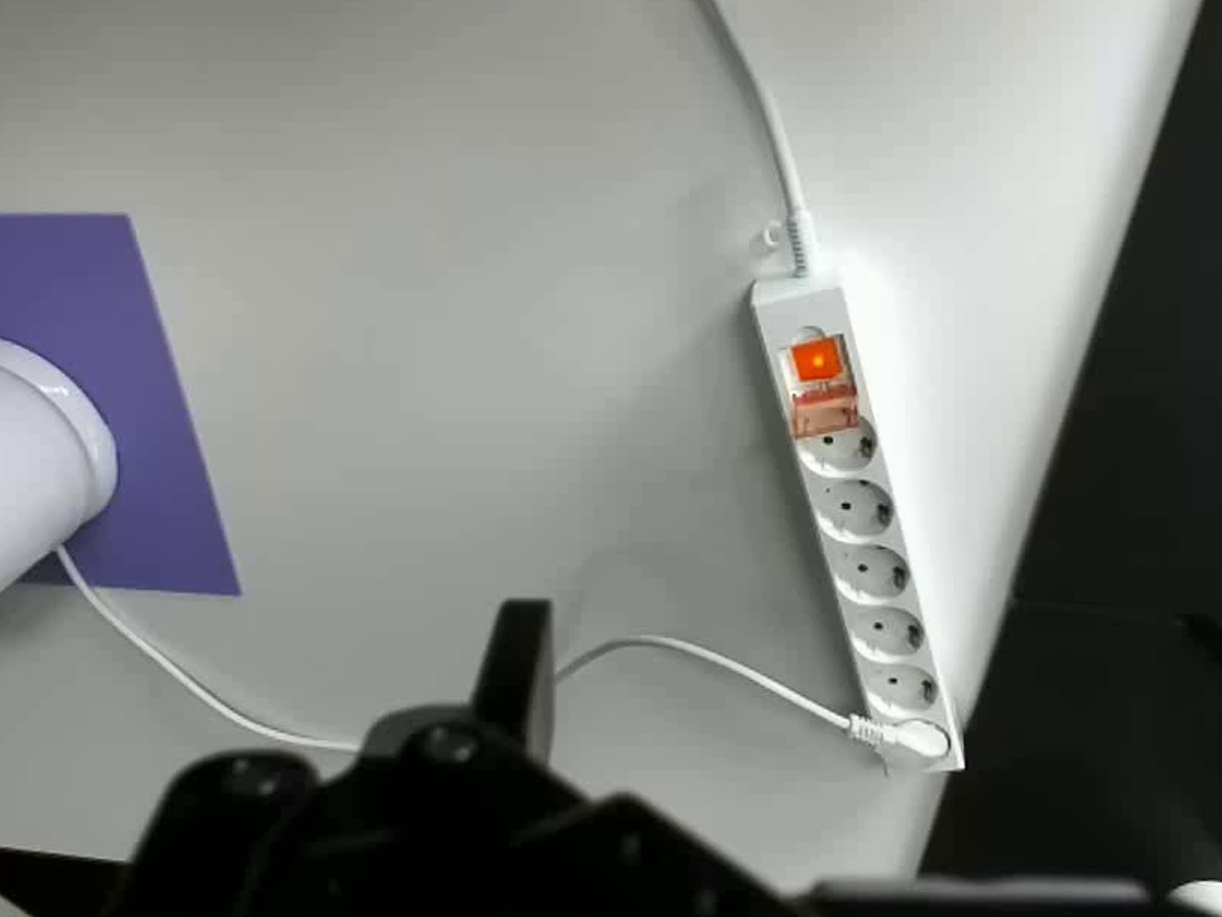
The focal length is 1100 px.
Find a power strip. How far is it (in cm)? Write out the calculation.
Pixel: (803, 324)
Edge pixels: (816, 536), (898, 514)
Apparent size = √((898 - 816)² + (536 - 514)²) = 85 px
True size ≈ 4.5 cm
Depth = focal length · true size / apparent size = 1100 · 4.5 / 85 = 58.2 cm
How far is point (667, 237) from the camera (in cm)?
56.7
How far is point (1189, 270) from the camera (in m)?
0.535
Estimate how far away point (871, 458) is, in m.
0.571
